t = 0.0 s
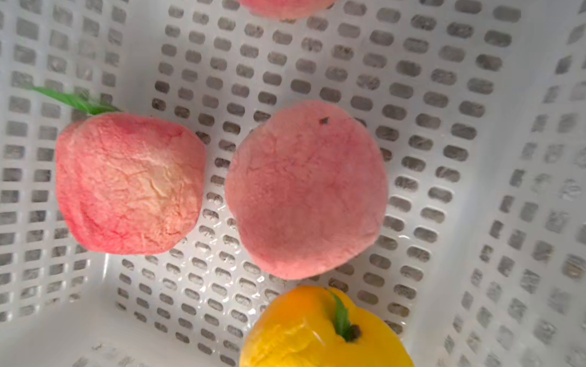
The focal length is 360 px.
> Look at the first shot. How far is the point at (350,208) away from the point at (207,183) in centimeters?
9.7
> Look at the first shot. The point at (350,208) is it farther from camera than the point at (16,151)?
No
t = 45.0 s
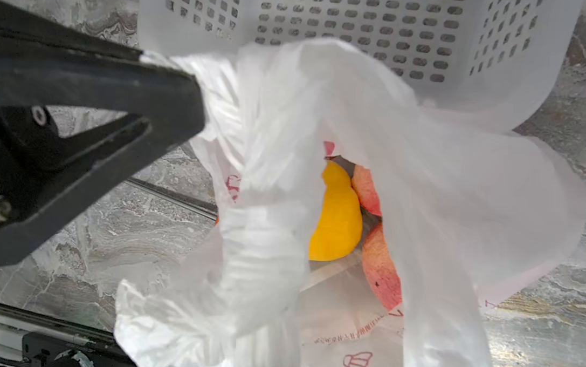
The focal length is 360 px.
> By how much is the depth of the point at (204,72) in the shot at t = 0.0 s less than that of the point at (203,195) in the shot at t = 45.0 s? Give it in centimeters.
17.3
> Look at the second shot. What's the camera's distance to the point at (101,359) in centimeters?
39.7
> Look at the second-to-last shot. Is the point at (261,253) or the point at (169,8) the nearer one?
point at (261,253)
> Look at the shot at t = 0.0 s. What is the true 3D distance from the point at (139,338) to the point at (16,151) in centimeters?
11.9
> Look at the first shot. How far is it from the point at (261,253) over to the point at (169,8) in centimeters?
13.8
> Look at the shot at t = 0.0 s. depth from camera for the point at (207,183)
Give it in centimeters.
20.3
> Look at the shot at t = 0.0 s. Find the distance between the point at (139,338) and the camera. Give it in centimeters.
21.2
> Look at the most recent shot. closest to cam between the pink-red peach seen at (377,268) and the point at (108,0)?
pink-red peach seen at (377,268)
